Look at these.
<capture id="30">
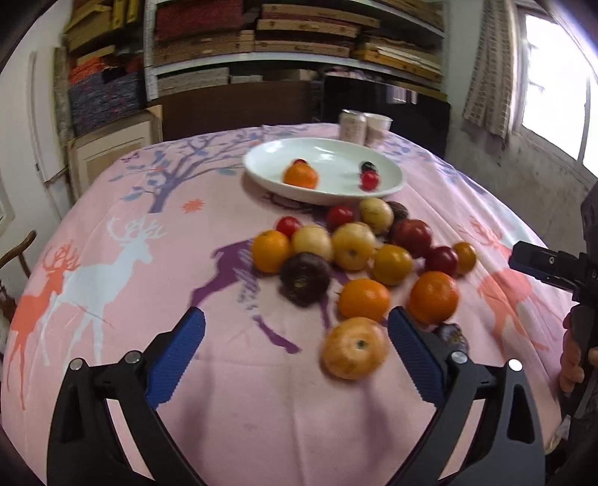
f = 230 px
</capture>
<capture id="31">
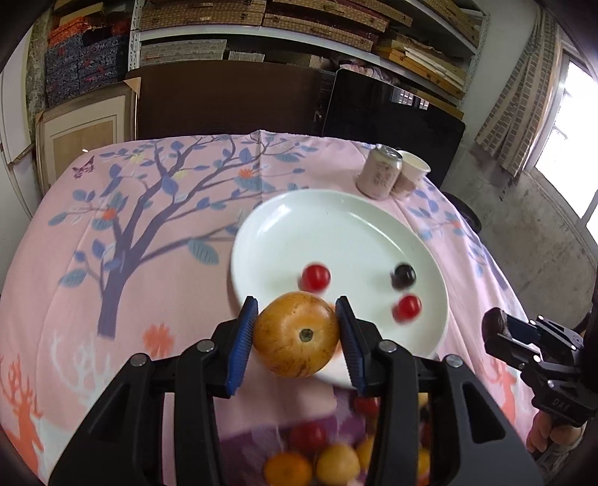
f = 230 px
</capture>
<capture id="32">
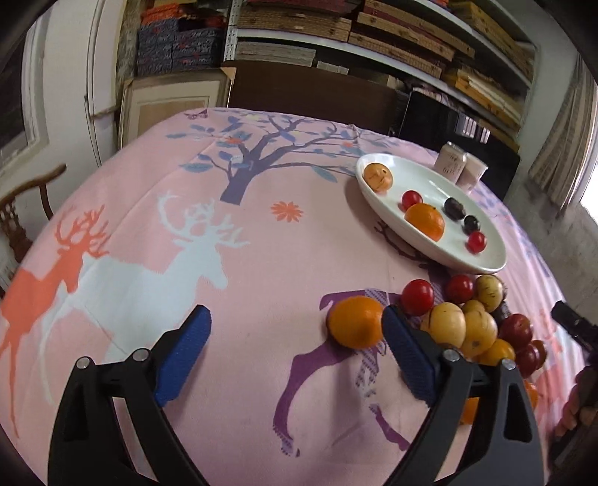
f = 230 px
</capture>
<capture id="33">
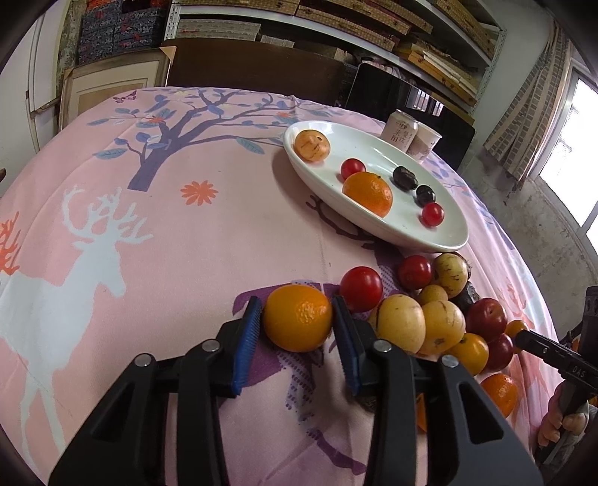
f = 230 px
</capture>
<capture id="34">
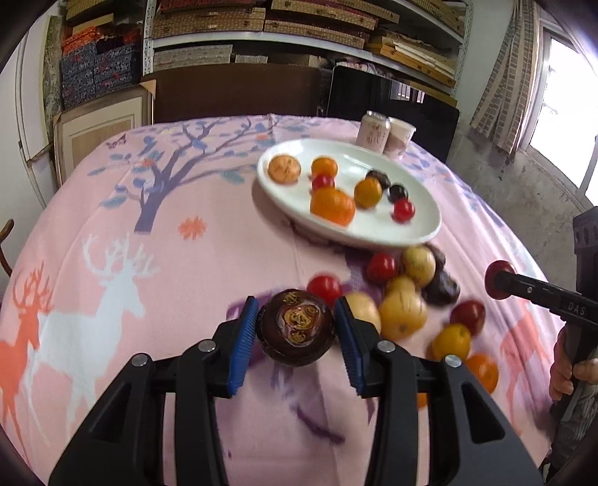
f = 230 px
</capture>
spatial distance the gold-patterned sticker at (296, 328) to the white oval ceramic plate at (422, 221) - 25.4cm
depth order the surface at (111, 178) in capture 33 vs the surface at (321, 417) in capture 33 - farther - the surface at (111, 178) in capture 33
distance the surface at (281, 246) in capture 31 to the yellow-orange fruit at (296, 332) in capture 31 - 17.2cm
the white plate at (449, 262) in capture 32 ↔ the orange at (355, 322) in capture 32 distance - 13.1cm
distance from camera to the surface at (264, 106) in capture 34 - 98.0cm
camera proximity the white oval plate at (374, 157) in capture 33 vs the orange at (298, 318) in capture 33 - the orange
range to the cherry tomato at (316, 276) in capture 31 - 22.3cm
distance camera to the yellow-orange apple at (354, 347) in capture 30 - 12.9cm
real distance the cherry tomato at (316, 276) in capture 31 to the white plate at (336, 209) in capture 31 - 13.4cm
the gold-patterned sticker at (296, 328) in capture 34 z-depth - 10.5cm
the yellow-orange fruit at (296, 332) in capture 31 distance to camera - 9.9cm
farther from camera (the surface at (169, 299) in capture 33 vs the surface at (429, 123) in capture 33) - the surface at (429, 123) in capture 33
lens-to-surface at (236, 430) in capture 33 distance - 8.4cm
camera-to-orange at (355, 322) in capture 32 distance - 13.4cm
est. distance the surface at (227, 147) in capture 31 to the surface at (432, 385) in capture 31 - 45.6cm
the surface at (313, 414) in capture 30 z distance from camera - 11.8cm
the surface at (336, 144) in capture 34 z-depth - 37.7cm
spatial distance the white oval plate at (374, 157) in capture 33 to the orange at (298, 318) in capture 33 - 31.7cm
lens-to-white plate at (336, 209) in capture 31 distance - 32.2cm
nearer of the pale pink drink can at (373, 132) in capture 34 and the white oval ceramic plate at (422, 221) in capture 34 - the white oval ceramic plate
